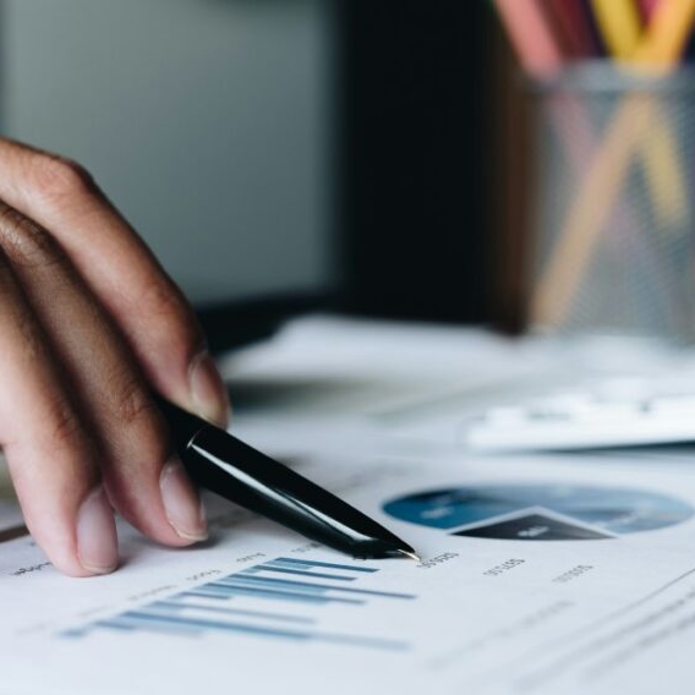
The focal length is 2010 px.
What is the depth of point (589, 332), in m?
0.752
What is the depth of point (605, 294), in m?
0.746
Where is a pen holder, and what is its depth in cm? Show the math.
Location: (646, 204)
Edge pixels: (629, 334), (662, 76)
Size in the image = sqrt((662 - 629)**2 + (334 - 76)**2) = 260 px
Actual size ~ 9.6 cm
Depth = focal length * actual size / size in the image = 2010 * 9.6 / 260 = 74.2 cm
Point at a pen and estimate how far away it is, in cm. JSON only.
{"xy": [251, 477], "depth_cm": 40.0}
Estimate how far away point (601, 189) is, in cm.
74.2
